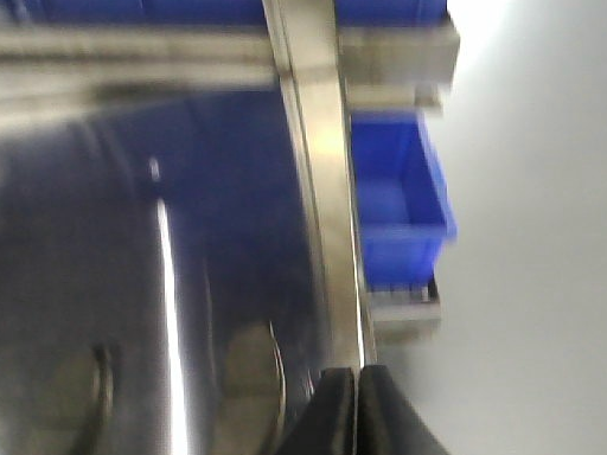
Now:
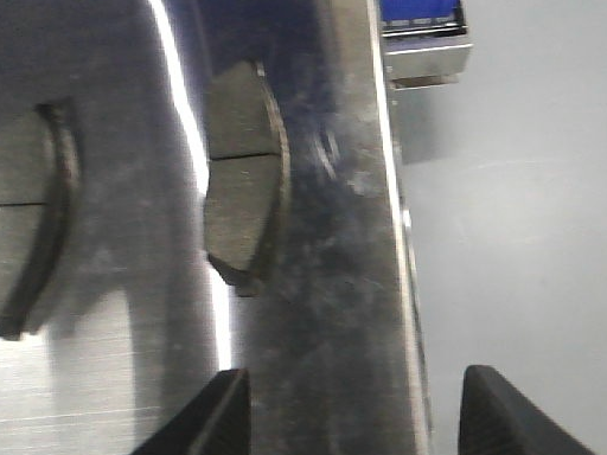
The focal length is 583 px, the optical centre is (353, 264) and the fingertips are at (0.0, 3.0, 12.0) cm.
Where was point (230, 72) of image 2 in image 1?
[250, 332]
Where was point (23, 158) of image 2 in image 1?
[73, 389]
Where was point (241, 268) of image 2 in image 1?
out of view
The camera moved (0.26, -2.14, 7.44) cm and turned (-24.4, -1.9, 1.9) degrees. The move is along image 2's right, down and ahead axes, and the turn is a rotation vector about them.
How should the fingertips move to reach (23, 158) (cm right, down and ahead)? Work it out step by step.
In image 1: (73, 389)
Lens distortion: small
With the camera's turn undone = (73, 389) rotated by (24.4, 1.9, -1.9) degrees = (97, 146)
Disparity in x = 97 − 23 = 74 px
Pixels from centre = 97 − 353 = -256 px
Depth = (focal length × move right − pixels from centre × move ahead) / disparity = (583 × 0.26 − (-256) × 7.44) / 74 = (151.58 − (-1904.64)) / 74 = 2056.22 / 74 = 27.8 cm
Right of the camera ≈ -15.6 cm
Down from the camera ≈ -5.0 cm
From the fingertips = (right, down, depth) − fingertips = (-15.6, -5.0, 27.8) − (0.0, 3.0, 12.0) = (-15.6, -8.0, 15.8) cm
If I closed now, would that point be between the fingertips? no
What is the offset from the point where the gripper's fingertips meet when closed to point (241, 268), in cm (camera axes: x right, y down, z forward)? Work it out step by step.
In image 1: out of view, so can't triangulate
Depth ≈ 24.4 cm
Right of the camera = (x − centre x) × depth / focal length = (241 − 353) × 24.4 / 583 = -4.7 cm
Down from the camera = (y − centre y) × depth / focal length = (268 − 264) × 24.4 / 583 = 0.2 cm
From the fingertips = (right, down, depth) − fingertips = (-4.7, 0.2, 24.4) − (0.0, 3.0, 12.0) = (-4.7, -2.8, 12.4) cm
If I closed now, would that point be between the fingertips? no
